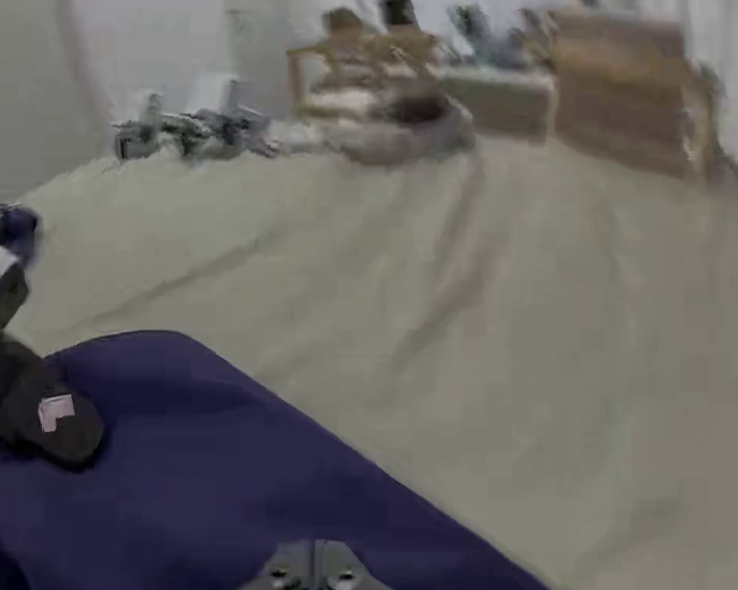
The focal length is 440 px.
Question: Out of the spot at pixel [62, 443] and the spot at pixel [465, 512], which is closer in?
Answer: spot at pixel [62, 443]

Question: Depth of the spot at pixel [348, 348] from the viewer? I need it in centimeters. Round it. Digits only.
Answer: 34

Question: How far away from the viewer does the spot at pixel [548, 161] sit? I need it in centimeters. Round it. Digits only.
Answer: 80

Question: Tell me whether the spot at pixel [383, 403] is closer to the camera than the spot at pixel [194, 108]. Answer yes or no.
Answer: yes

